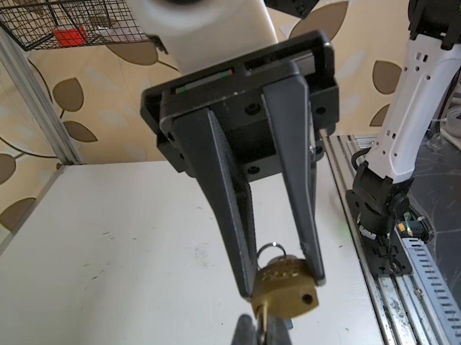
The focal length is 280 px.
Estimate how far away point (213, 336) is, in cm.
43.7
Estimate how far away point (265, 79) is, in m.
0.129
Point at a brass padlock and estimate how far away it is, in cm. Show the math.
Position in the image: (285, 292)
Endpoints: (251, 300), (312, 276)
Span in the image = √((312 − 251)² + (300 − 276)²) = 66 px
True span ≈ 2.4 cm
Depth = focal length × true span ÷ span in the image = 280 × 2.4 ÷ 66 = 10.2 cm
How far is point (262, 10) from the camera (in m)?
0.122
